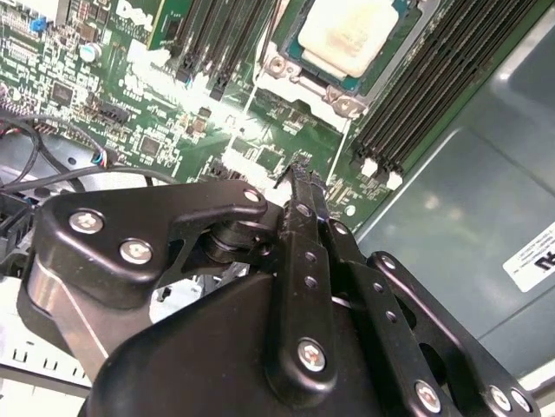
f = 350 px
What distance separates the socket at column 340, row 103 from the camera?
=> 20.6 centimeters
Between the socket at column 340, row 103 and point column 535, row 293, how far is it?
=> 13.5 centimeters
camera distance: point column 535, row 293 less than point column 468, row 97? True or false?
=> true
how far away is the chip at column 351, row 36 from the camera in this shot
=> 18.4 centimeters
